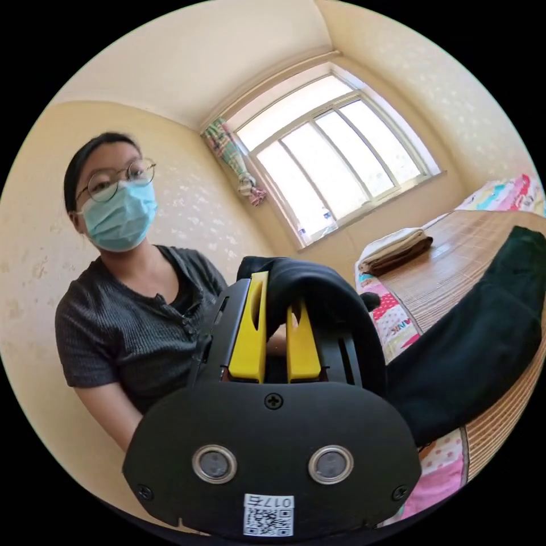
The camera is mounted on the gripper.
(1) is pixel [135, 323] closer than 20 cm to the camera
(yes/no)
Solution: no
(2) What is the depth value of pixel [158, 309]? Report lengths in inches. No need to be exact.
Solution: 12 in
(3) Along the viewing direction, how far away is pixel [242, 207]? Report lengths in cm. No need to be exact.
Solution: 198 cm
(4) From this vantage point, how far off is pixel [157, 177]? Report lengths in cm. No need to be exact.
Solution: 90 cm
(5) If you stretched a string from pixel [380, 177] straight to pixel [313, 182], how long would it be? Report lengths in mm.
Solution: 916 mm
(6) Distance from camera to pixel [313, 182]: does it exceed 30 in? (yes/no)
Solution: yes
